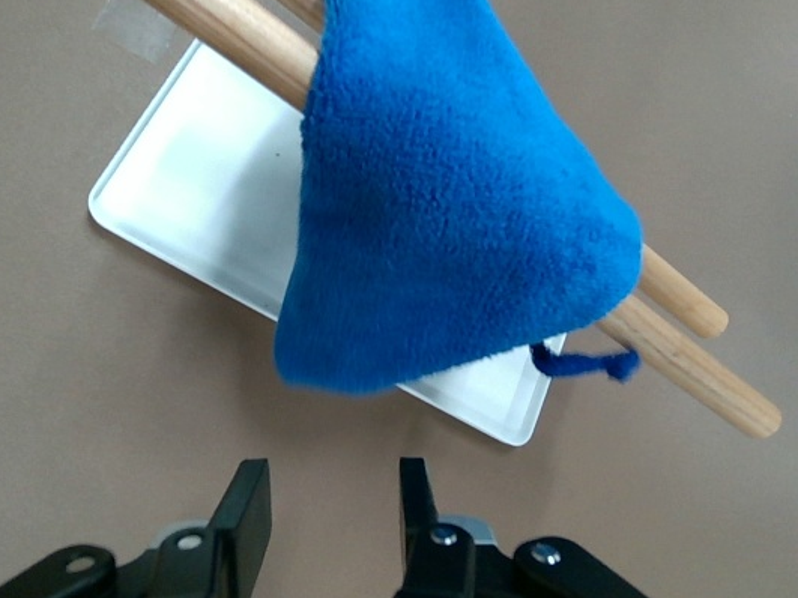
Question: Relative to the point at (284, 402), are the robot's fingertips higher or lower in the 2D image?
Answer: In the 2D image, the robot's fingertips appear lower than the point at (284, 402).

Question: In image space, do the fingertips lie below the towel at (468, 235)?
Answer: Yes.

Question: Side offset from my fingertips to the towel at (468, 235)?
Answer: Approximately 3.5 centimetres to the right.

